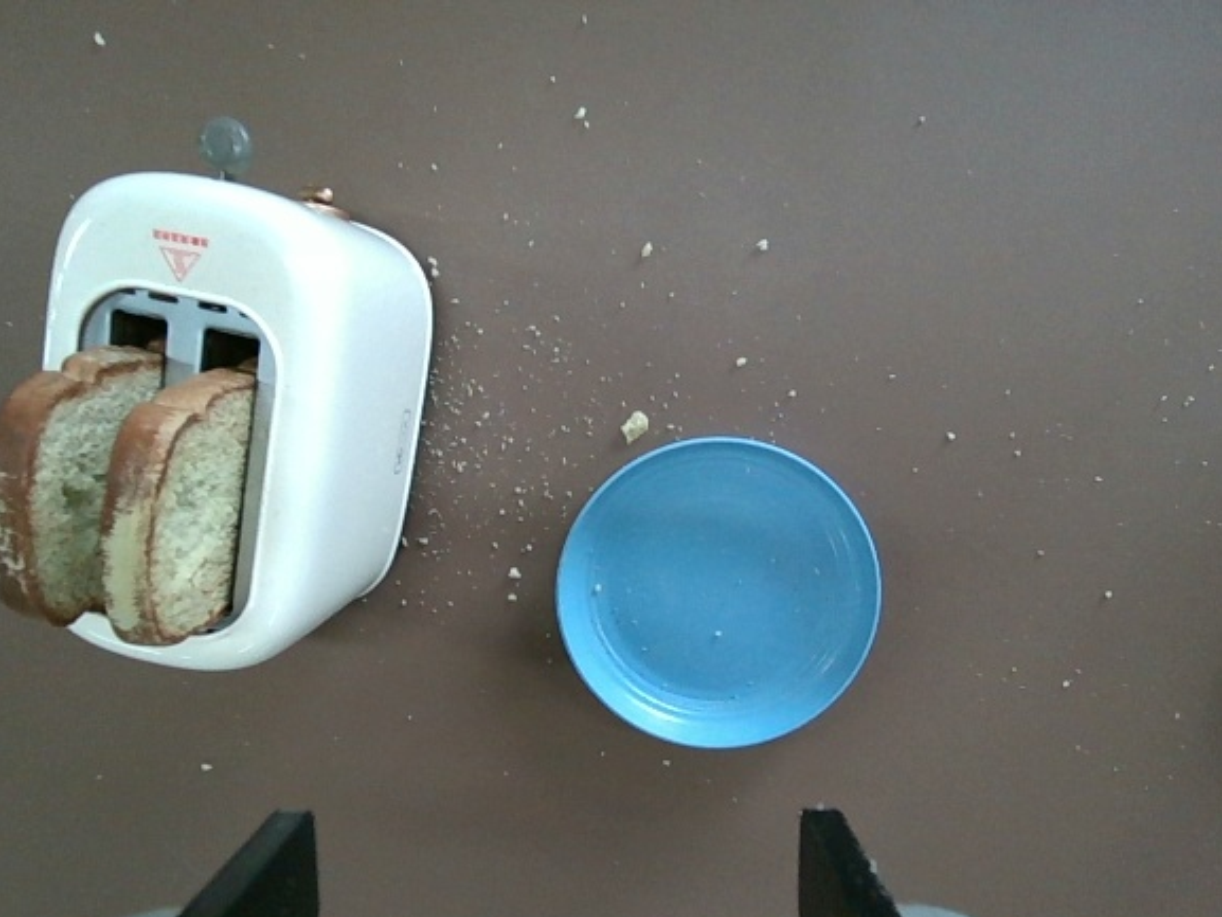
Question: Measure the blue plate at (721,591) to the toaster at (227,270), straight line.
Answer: 32.8 cm.

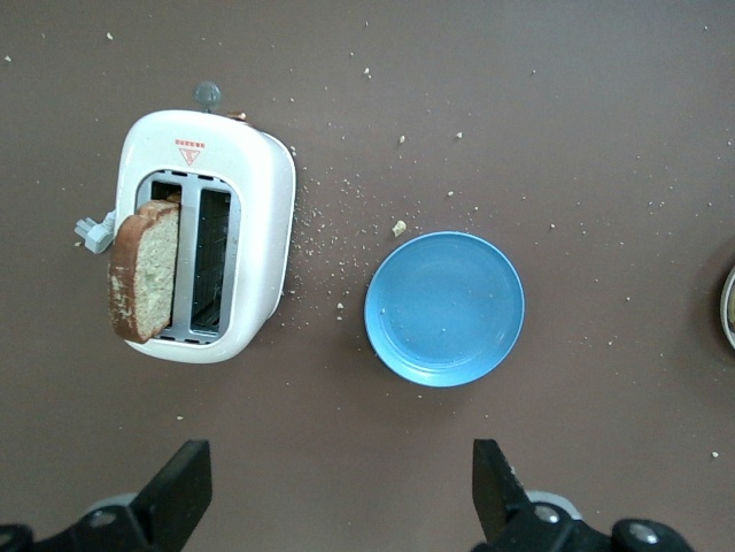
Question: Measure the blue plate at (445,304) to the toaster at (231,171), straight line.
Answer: 31.1 cm.

